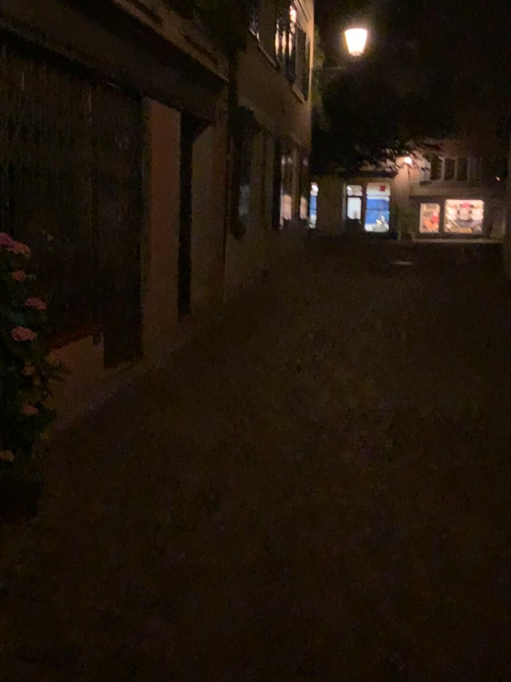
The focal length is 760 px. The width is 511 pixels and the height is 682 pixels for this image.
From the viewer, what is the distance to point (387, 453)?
4357mm

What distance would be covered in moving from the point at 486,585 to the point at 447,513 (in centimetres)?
64

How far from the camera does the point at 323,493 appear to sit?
384 centimetres

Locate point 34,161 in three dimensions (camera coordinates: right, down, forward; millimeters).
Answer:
(-1291, -1047, 4340)

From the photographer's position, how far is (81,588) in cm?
288

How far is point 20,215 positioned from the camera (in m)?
4.21

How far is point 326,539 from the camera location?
335 cm

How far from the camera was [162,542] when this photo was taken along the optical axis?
3.28 metres

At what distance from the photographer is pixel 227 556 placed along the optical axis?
10.5 feet

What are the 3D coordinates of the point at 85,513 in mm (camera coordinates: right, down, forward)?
(-777, 785, 3473)

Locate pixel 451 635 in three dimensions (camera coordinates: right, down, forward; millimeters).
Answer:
(655, 984, 2646)

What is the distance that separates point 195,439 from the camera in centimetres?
452

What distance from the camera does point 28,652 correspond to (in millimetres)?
2506
